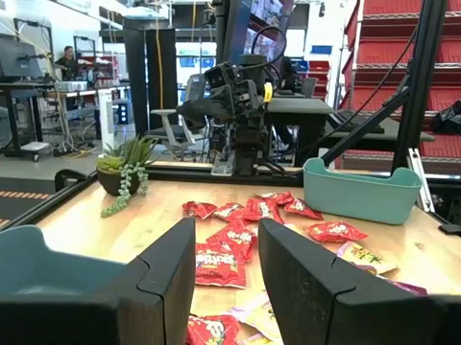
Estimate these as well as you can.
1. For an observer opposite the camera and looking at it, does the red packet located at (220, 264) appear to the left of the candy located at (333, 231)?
No
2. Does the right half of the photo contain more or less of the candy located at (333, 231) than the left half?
More
